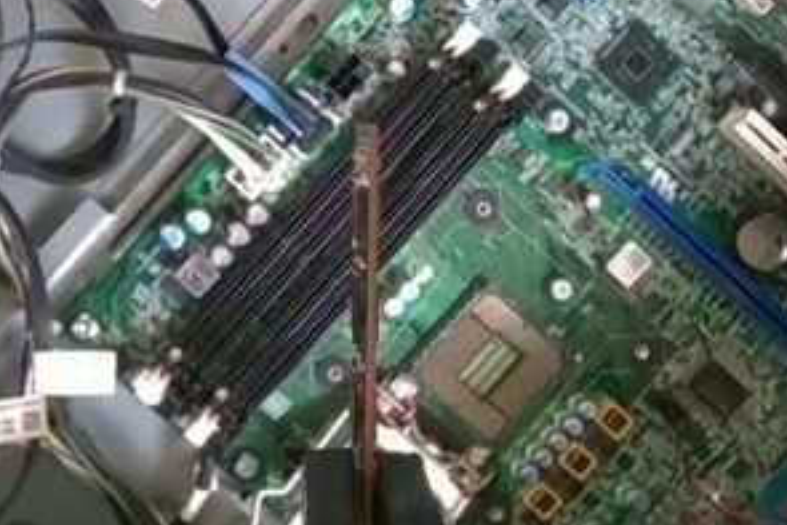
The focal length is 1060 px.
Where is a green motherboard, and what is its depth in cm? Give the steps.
Pixel: (694, 262)
Endpoints: (311, 52), (768, 488)
Apparent size = √((768 − 311)² + (488 − 52)²) = 632 px
Real size ≈ 22.1 cm
Depth = focal length × real size ÷ apparent size = 1060 × 22.1 ÷ 632 = 37.1 cm
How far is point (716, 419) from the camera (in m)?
0.364
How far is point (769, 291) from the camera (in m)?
0.361
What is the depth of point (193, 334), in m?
0.346
